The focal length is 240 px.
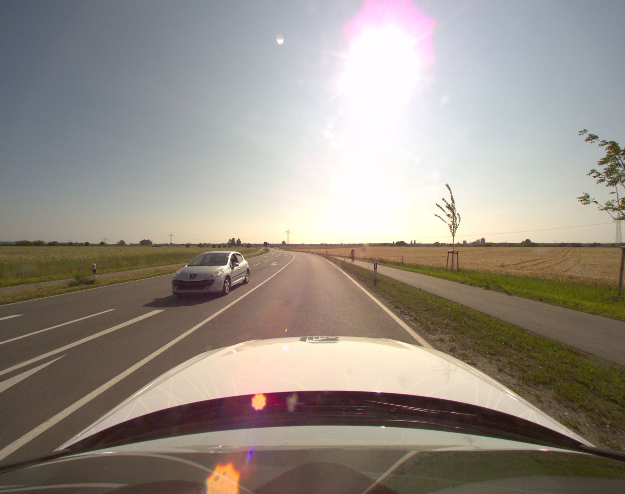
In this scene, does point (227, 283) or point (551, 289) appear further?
point (551, 289)

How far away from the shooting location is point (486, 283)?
11.3 metres

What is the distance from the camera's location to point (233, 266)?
29.5 ft

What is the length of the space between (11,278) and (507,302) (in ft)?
79.5

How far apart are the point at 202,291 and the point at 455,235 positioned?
16788 millimetres

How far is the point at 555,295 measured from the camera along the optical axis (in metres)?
8.72

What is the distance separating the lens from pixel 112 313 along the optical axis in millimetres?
6389

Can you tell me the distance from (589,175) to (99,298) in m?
17.7

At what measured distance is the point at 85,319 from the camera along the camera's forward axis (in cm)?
560

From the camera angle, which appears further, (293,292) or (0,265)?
(0,265)

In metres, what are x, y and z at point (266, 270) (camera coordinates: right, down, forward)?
(-3.13, 1.58, 16.65)

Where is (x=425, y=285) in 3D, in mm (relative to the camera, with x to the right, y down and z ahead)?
(5179, 1732, 10872)

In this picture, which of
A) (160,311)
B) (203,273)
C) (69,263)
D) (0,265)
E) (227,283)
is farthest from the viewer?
(69,263)

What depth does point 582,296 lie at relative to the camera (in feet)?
26.7

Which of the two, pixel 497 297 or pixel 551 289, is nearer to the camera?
pixel 497 297

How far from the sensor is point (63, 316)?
599cm

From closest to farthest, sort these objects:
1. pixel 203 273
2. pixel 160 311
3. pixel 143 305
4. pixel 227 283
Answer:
1. pixel 160 311
2. pixel 143 305
3. pixel 203 273
4. pixel 227 283

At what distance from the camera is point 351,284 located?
9534mm

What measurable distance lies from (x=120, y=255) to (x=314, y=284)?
71.2 feet

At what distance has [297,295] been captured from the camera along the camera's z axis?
304 inches

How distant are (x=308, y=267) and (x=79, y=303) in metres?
13.2

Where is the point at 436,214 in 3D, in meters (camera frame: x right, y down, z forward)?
(9.14, -2.41, 17.47)

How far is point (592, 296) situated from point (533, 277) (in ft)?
18.0
